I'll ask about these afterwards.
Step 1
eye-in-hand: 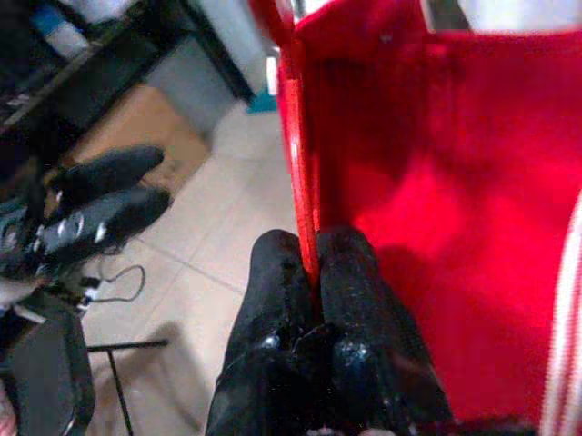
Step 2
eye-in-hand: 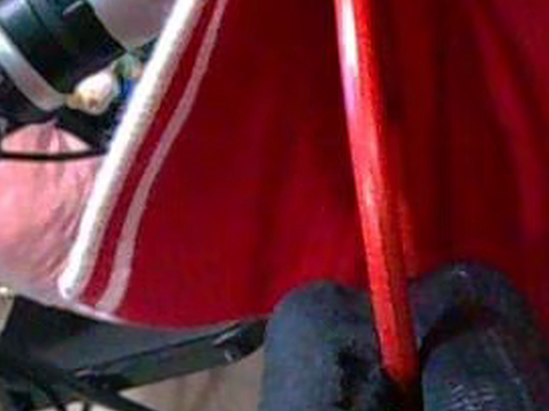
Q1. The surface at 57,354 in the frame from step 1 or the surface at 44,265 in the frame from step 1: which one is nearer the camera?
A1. surface at 44,265 in the frame from step 1

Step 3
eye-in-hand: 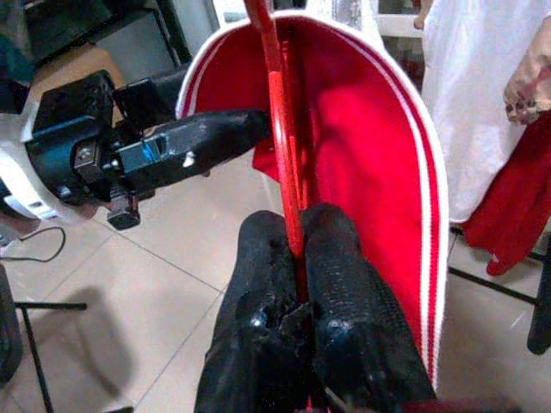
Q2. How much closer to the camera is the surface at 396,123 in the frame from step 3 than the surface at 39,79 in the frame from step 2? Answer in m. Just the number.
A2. 0.265

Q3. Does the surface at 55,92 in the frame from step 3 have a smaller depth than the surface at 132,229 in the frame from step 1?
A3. Yes.

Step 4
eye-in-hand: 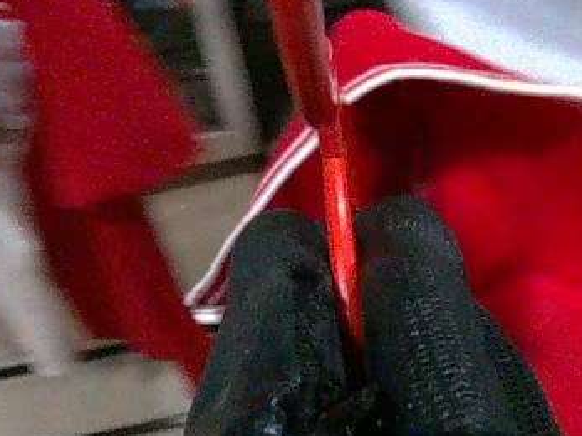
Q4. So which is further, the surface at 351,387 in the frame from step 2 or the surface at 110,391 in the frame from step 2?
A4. surface at 110,391 in the frame from step 2

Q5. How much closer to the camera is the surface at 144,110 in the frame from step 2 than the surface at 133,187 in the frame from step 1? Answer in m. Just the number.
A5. 0.142

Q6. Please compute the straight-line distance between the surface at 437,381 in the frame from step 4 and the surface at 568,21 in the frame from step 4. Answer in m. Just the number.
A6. 0.234

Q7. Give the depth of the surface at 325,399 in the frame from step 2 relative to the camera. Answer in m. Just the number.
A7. 0.068

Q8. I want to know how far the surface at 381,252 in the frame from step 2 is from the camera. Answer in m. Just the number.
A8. 0.076

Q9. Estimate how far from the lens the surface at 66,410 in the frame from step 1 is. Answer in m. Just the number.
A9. 0.739

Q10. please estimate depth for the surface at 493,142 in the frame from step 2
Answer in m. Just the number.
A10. 0.125

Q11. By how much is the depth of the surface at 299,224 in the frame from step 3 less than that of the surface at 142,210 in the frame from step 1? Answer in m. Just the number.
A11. 0.160

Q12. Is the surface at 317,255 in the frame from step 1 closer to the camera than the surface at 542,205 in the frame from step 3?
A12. Yes.

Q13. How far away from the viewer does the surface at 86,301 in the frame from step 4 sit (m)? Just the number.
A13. 0.714

